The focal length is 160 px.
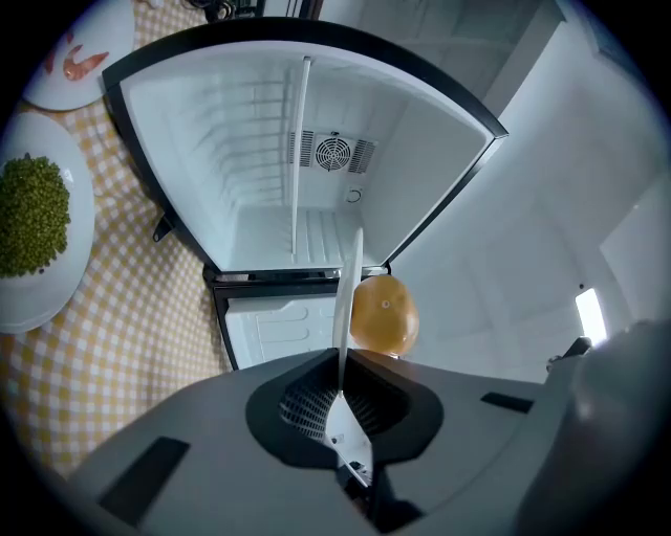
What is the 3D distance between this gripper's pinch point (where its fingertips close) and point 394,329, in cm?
3.6

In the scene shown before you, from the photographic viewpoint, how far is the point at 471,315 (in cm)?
217.6

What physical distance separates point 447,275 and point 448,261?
337 millimetres

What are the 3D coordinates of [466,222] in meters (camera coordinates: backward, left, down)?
(-1.584, -1.577, -0.574)

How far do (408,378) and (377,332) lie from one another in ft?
0.167

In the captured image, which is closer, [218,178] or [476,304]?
[218,178]

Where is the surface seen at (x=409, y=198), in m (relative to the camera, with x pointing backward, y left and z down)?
(-0.292, -0.148, -0.145)

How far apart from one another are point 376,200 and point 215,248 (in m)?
0.409

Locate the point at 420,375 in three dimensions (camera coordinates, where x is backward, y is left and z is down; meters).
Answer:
(-0.062, -0.040, 0.051)

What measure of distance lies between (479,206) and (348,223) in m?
1.859

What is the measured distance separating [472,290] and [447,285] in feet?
1.653

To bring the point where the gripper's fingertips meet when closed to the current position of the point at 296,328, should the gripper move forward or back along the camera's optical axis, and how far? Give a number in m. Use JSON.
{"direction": "forward", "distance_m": 0.276}

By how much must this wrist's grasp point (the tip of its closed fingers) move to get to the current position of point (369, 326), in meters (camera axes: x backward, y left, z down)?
(-0.004, -0.016, -0.011)

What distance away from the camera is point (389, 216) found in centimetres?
36.3

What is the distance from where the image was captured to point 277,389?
0.178 ft

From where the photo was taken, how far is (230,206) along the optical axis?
13.64 inches

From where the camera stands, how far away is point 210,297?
0.322 metres

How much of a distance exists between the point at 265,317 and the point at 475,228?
98.78 inches

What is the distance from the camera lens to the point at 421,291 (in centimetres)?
319.1

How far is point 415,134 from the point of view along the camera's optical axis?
0.756 feet

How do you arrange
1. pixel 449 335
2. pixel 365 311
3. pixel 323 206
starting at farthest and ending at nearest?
pixel 449 335 → pixel 323 206 → pixel 365 311

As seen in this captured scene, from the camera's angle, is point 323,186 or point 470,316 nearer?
point 323,186

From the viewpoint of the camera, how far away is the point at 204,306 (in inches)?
11.83

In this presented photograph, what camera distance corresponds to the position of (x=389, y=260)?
419 millimetres

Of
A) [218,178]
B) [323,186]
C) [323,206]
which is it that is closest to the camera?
[218,178]

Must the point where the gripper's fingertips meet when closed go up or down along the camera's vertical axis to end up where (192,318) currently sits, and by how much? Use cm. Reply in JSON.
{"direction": "down", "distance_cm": 4.9}

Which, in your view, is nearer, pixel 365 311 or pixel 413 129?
pixel 365 311
